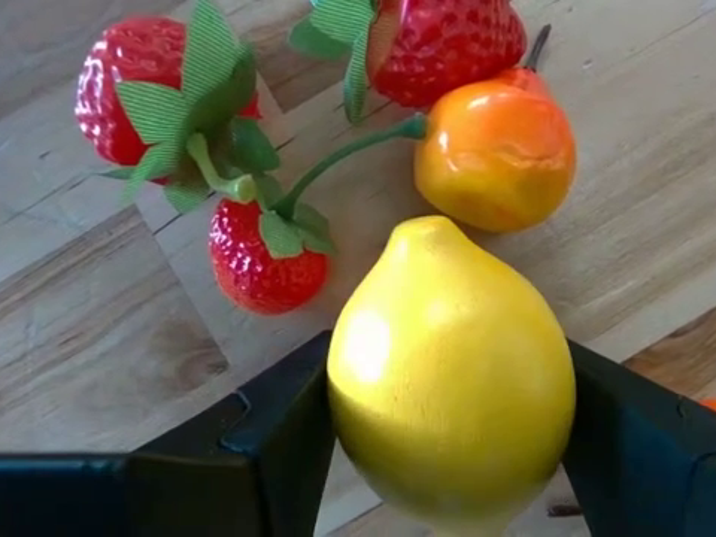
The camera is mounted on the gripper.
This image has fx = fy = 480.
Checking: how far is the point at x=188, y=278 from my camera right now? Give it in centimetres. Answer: Close to 11.2 centimetres.
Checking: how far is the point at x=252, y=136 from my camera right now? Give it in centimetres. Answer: Close to 9.2 centimetres.
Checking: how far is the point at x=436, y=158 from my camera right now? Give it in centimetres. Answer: Close to 8.6 centimetres.
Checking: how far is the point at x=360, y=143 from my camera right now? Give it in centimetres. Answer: Close to 10.6 centimetres.
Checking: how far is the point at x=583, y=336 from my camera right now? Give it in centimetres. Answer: Close to 10.7 centimetres.
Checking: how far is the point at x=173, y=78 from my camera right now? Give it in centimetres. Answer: Close to 8.4 centimetres.
